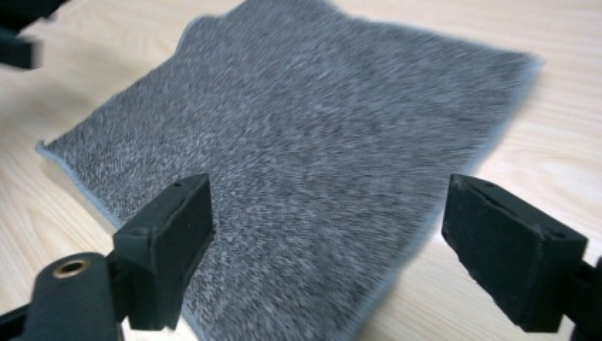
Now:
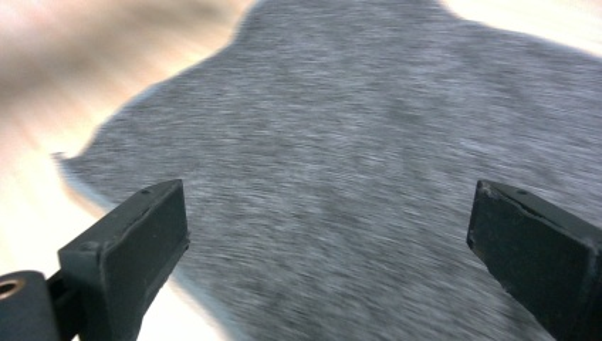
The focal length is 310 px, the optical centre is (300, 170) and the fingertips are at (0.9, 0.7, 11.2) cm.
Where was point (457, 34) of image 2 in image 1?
[338, 28]
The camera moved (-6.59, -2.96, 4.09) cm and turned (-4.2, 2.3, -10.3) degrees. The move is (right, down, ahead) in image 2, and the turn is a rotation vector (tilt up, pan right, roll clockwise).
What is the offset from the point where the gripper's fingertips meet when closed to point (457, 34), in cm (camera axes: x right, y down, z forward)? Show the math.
In image 1: (338, 28)
Lens distortion: small
With the camera's turn undone = (338, 28) rotated by (4.2, -2.3, 10.3) degrees = (354, 9)
Parallax in x = 354 - 457 = -103 px
Pixels from centre = 354 - 300 = 54 px
Depth = (focal length * move right - pixels from centre * move ahead) / parallax = (310 * (-6.59) - 54 * 4.09) / (-103) = (-2042.9 - 220.86) / (-103) = -2263.76 / (-103) = 22.0 cm
Right of the camera = (x - centre x) * depth / focal length = (457 - 300) * 22.0 / 310 = 11.1 cm
Down from the camera = (y - centre y) * depth / focal length = (34 - 170) * 22.0 / 310 = -9.7 cm
Offset = (right, down, depth) - fingertips = (11.1, -9.7, 22.0) - (0.9, 0.7, 11.2) = (10.2, -10.4, 10.8) cm
Is that point where the fingertips would close? no
